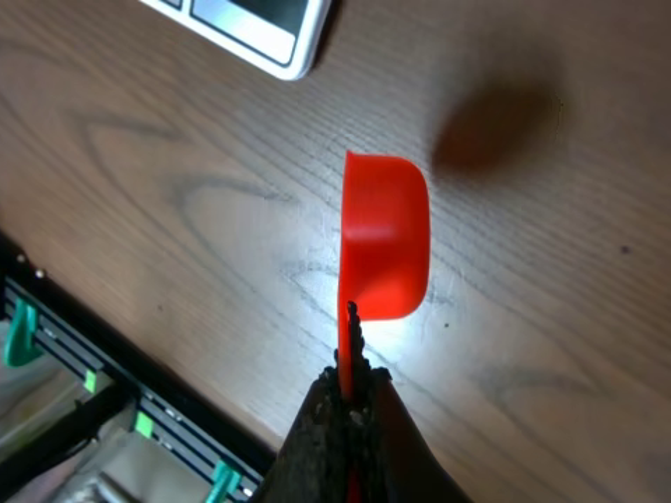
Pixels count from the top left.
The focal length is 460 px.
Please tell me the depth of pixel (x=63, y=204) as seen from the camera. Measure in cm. 36.8 cm
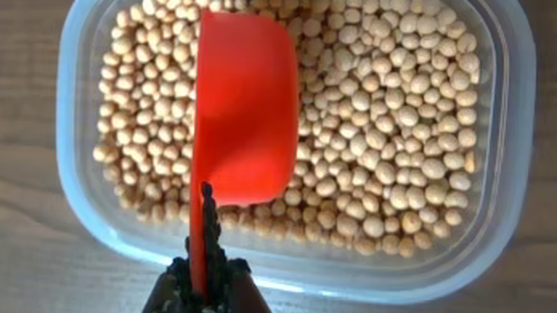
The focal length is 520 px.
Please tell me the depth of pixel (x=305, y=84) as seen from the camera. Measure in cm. 20.5 cm
